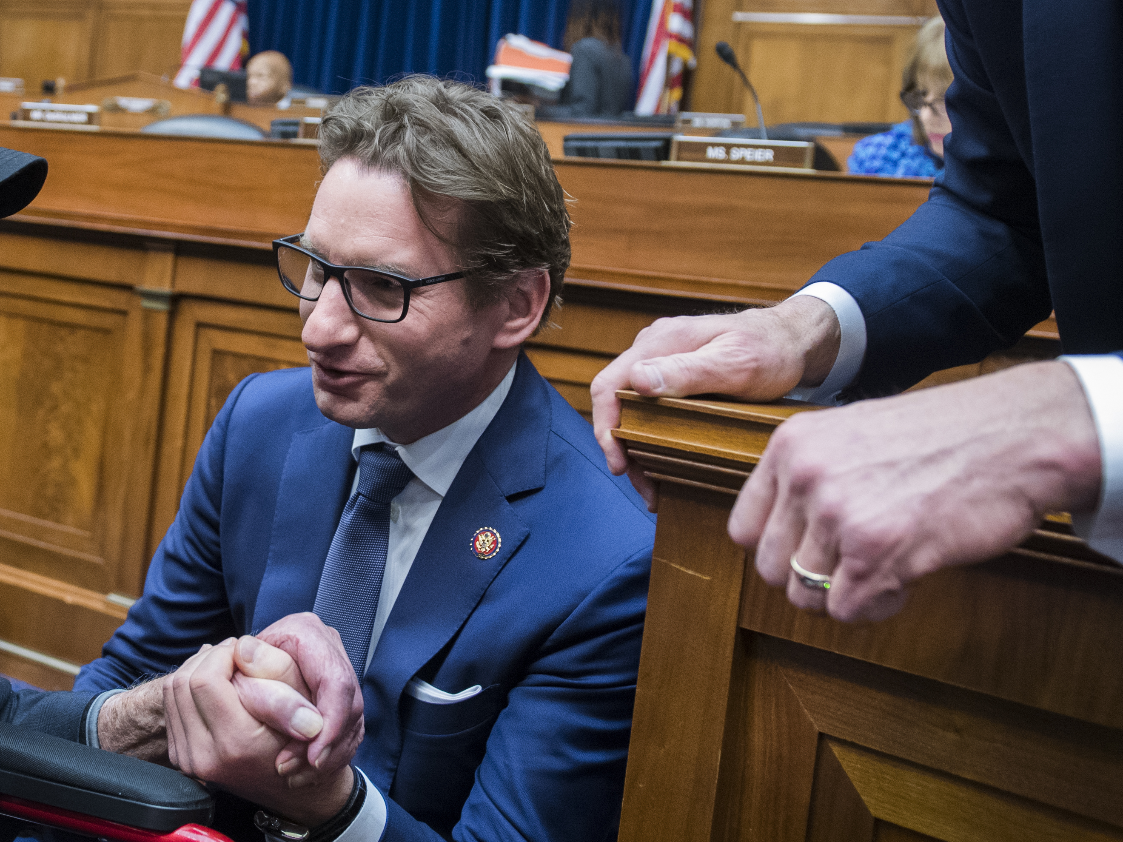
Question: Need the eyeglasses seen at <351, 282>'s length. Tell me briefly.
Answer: The estimated length of the eyeglasses seen at <351, 282> is 0.15 meters.

